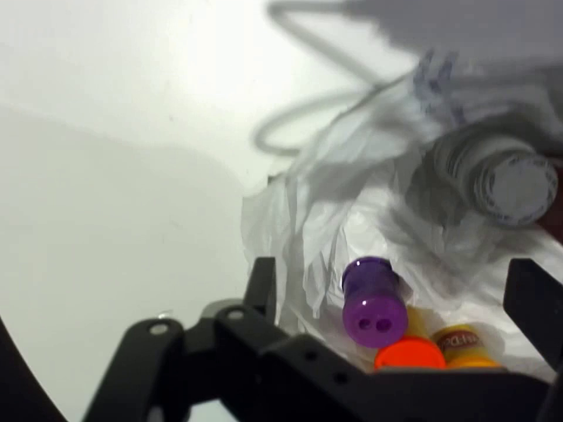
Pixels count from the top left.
Estimate the real-world distance between the white-capped bottle at (518,188) and the orange-lidded cup at (410,353). Answer in millimeters. A rough figure will do.
Answer:
144
Estimate the real-world distance between the purple cup at (373,317) and the yellow cup at (458,343). Answer in millimeters. A rough figure will do.
Answer:
89
Estimate the real-world distance between point (551,320) and point (458,271). Answer in millimeters. A rough figure will do.
Answer:
187
